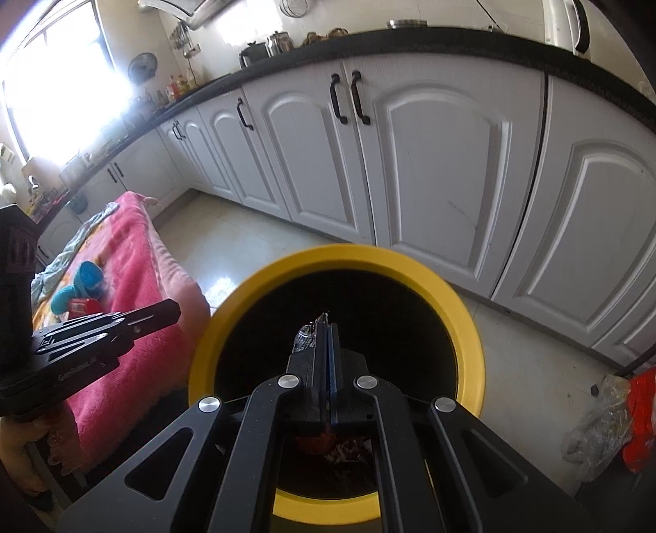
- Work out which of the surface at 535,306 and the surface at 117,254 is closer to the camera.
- the surface at 117,254
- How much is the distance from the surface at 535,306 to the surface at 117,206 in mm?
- Just about 1206 mm.
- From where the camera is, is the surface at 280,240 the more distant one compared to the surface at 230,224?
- no
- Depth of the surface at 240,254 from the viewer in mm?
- 1150 mm from the camera.
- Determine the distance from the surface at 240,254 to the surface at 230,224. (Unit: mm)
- About 294 mm.
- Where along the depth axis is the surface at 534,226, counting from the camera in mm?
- 373 mm or so.
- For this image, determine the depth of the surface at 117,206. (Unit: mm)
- About 541 mm from the camera.
